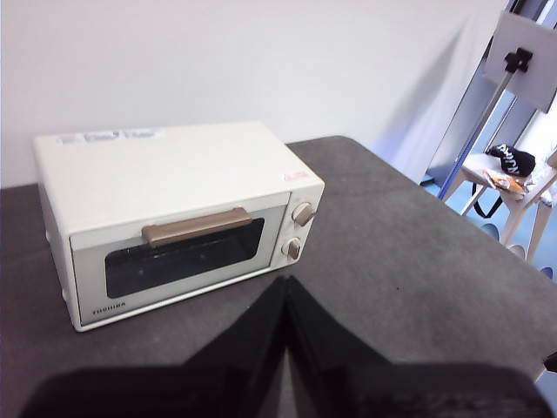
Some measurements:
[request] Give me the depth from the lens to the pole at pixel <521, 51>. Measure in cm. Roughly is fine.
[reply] 118 centimeters
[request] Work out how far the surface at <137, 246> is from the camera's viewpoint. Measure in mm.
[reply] 469 millimeters
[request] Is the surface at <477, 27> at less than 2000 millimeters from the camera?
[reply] yes
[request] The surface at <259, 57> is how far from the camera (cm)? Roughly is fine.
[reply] 87 centimeters
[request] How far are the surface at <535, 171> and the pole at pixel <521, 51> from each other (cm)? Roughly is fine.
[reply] 104 centimeters
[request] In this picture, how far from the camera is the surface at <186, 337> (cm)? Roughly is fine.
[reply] 57 centimeters
